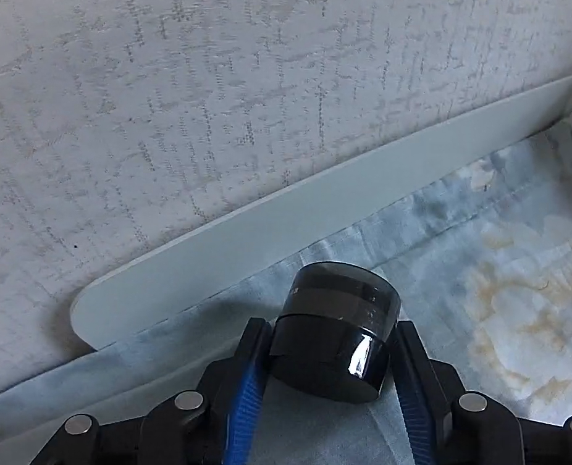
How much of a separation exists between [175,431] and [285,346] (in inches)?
1.68

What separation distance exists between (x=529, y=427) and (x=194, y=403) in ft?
0.25

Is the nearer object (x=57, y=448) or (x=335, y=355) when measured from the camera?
(x=57, y=448)

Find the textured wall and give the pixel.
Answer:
(208,42)

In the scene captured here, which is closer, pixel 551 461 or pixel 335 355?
pixel 551 461

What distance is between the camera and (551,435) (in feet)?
0.20

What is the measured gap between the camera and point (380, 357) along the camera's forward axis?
0.10m

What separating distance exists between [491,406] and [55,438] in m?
0.10

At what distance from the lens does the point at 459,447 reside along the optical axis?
2.49 inches

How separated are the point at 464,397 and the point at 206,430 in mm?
59

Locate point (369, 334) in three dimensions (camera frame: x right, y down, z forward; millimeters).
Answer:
(23, 29, 103)

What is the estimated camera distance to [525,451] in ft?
0.19

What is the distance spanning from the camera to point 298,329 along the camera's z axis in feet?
0.34

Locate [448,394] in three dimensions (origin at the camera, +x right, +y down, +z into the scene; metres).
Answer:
(0.038, 0.038, 0.078)

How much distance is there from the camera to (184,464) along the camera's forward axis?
61 millimetres

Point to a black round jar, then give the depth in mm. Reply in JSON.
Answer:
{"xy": [335, 333], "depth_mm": 101}

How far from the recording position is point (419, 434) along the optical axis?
0.07 metres

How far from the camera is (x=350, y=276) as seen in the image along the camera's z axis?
0.371ft
